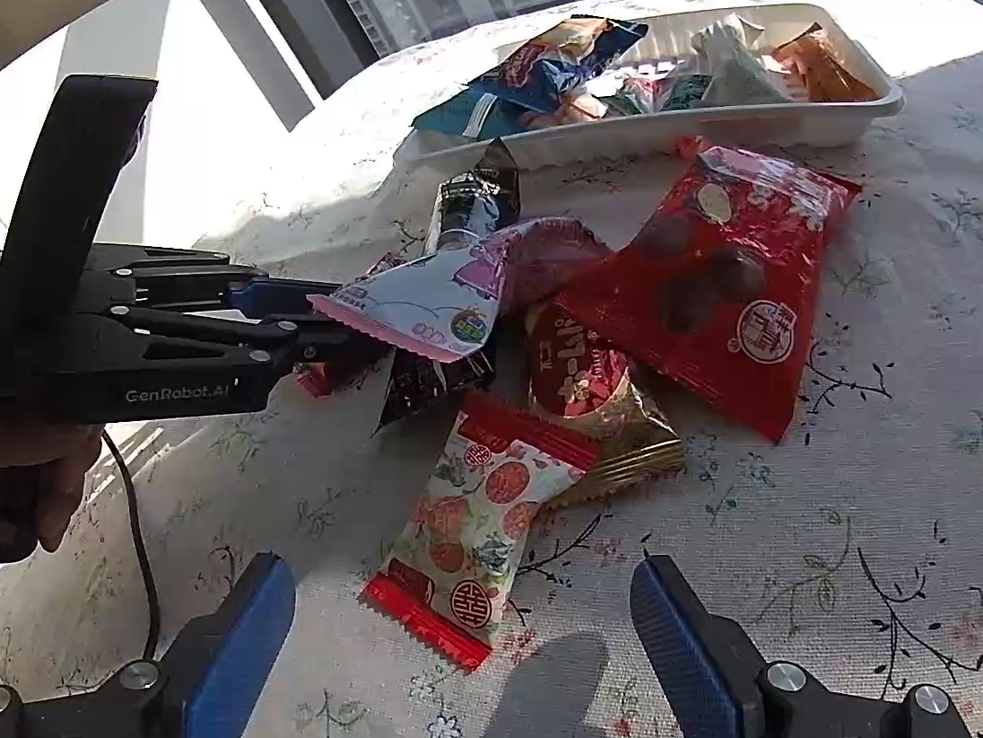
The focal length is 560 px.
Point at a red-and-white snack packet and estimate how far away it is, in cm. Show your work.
Position in the image: (444, 582)
Endpoints: (416, 633), (535, 418)
Apparent size = √((535 - 416)² + (633 - 418)²) = 246 px
Physical size ≈ 7.3 cm
Depth = focal length × physical size / apparent size = 560 × 7.3 / 246 = 16.6 cm
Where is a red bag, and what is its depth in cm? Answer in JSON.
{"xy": [708, 294], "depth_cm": 14.3}
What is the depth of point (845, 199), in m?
0.156
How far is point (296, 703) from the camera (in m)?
0.162
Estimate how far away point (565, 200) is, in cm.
25.2
